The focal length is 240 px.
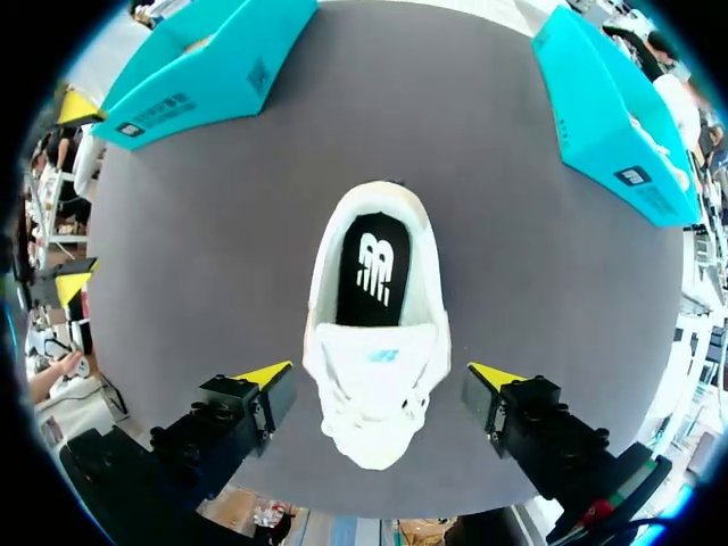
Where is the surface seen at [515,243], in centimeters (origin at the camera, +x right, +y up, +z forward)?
(15.5, 4.1, 24.1)

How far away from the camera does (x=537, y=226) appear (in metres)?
0.240

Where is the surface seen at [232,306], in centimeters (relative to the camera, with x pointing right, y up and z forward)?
(-17.8, -3.2, 24.7)

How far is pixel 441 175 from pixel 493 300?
0.149m

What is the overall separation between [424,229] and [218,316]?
26.4 centimetres

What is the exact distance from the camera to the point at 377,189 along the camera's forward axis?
12.5cm

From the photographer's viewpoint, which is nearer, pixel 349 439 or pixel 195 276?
pixel 349 439

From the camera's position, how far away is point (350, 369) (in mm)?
149

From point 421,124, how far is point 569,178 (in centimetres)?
21.8

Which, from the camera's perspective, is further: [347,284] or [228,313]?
[228,313]

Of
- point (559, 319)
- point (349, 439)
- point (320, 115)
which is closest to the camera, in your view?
point (349, 439)

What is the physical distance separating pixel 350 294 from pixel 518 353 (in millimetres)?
216

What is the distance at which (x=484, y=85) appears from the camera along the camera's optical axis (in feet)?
0.733

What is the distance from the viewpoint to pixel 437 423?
259 millimetres

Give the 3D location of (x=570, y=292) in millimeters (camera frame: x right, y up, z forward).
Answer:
(253, -17, 246)

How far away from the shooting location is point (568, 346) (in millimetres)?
252

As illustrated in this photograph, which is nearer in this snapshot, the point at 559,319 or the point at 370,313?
the point at 370,313

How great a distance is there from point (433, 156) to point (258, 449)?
281 millimetres

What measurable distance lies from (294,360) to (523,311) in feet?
0.903

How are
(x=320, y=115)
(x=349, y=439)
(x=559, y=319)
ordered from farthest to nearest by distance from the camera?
(x=559, y=319) > (x=320, y=115) > (x=349, y=439)

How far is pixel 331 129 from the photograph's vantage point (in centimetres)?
23.1

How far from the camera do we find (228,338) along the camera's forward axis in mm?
250

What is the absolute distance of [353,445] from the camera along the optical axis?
0.600ft
